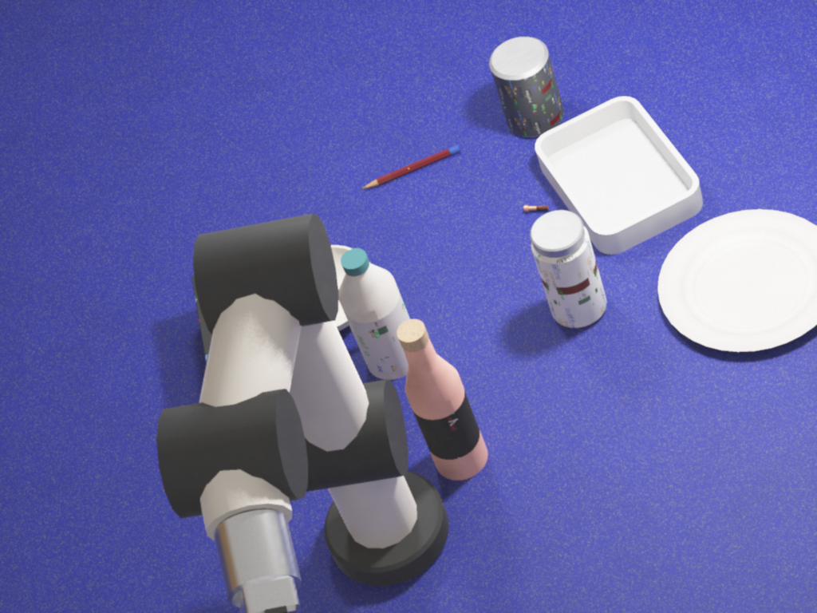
Guess how far the can at column 526, row 86 is from the lens. A rough figure will do.
Maybe 2.5 metres.

How far does the bottle at column 373, row 314 sit from pixel column 332, row 406? A rough figure will do.
I get 0.3 metres.

How far away does pixel column 757, row 251 sit from the point where this was shot? A rough figure will do.
2.4 metres from the camera.

Compute the depth of the jar at column 568, row 269 in camera coordinates. A rough figure will do.
Around 2.3 metres.

How much distance separates the camera from pixel column 252, row 357? A rough figure will do.
Roughly 1.8 metres from the viewpoint.

At what distance from the camera does the tray at column 619, row 175 appear? A rough figure will do.
2.5 metres.

the camera and the bottle at column 373, row 314 more than 1 metre apart? Reply YES or NO.
YES

